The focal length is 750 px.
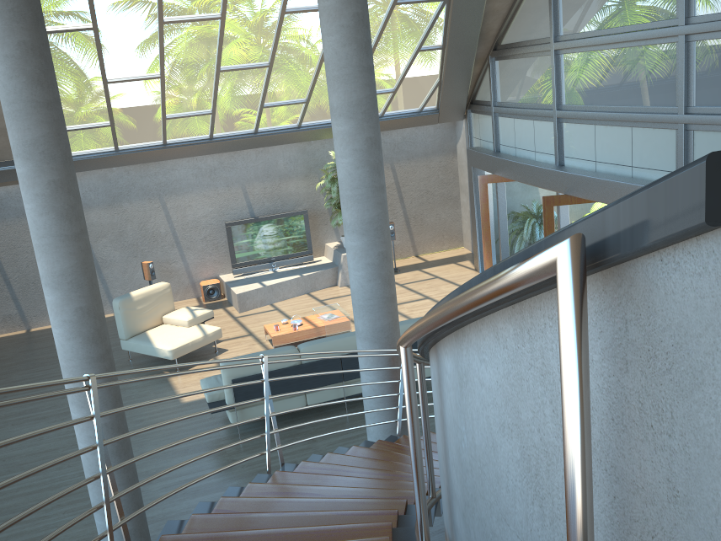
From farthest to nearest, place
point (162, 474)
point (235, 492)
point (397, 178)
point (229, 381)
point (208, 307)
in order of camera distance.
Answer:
point (397, 178), point (208, 307), point (229, 381), point (235, 492), point (162, 474)

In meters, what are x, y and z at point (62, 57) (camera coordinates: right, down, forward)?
(-3.71, -2.65, 9.34)

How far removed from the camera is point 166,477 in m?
7.68

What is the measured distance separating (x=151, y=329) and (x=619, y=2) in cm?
773

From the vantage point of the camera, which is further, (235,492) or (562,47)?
(562,47)

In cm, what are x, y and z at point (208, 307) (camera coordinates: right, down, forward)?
(-275, 68, 1351)

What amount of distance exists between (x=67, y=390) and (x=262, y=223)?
1144 cm

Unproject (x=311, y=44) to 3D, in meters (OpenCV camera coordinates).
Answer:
(-0.69, -3.17, 10.49)

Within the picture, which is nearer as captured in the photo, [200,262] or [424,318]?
[424,318]

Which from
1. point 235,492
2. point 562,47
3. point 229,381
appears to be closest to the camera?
point 235,492

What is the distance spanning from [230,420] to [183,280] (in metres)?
6.32

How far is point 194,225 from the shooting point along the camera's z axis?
13962 mm

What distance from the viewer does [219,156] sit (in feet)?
45.4

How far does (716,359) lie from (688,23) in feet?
24.8

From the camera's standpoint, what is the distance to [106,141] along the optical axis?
11.8 metres

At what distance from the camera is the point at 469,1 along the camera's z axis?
10.3 metres

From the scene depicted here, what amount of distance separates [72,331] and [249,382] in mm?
1733

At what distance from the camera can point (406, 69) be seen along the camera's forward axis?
1188cm

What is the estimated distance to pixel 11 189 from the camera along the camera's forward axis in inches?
506

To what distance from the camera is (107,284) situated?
13.7 m

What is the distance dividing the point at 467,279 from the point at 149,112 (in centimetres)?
614

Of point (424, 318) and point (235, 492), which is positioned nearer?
point (424, 318)

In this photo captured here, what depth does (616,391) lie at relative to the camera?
3.91 ft
